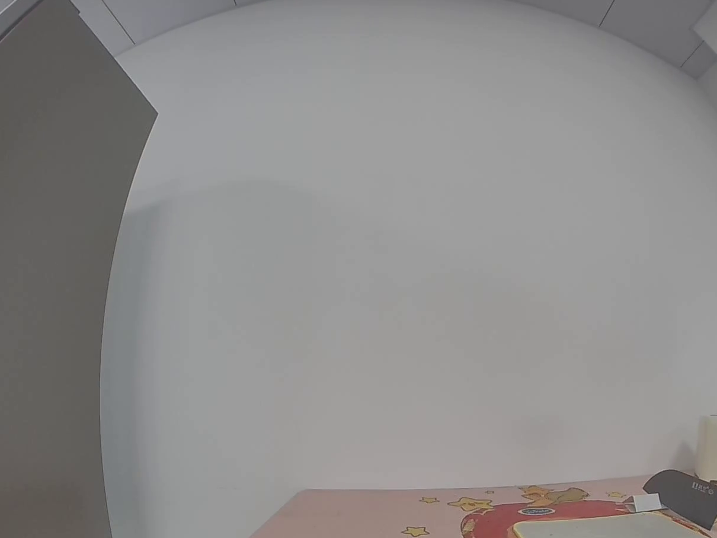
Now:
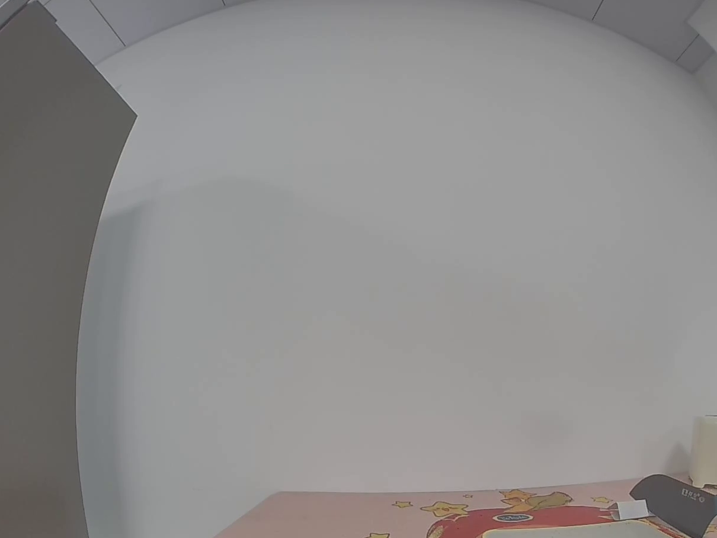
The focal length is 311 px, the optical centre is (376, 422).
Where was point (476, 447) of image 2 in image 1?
[496, 445]
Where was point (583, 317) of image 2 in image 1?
[595, 321]
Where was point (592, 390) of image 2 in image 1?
[604, 391]
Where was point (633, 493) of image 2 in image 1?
[646, 487]
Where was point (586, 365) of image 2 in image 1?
[599, 367]
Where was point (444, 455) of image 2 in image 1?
[466, 453]
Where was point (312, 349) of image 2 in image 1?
[338, 349]
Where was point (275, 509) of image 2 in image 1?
[307, 506]
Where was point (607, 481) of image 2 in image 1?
[619, 477]
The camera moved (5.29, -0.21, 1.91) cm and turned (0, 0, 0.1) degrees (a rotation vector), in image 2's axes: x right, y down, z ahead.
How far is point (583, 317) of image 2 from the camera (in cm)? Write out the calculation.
In image 1: (595, 321)
Lens distortion: too large to triangulate
Depth by eye ≈ 62.5 cm
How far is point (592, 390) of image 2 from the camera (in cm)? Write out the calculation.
In image 1: (604, 391)
Lens distortion: too large to triangulate
Depth by eye ≈ 62.8 cm
